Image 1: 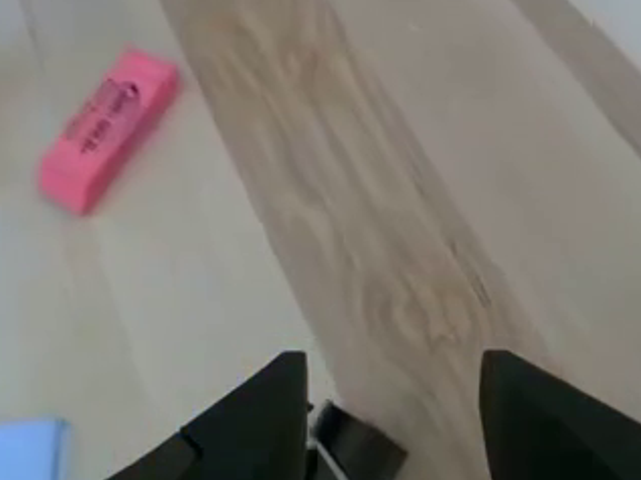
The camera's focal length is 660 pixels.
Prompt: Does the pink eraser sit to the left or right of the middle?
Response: Left

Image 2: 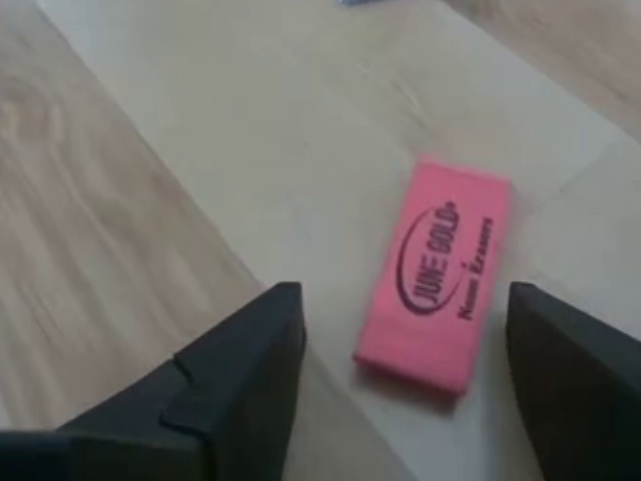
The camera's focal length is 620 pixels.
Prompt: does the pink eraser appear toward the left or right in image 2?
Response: Right

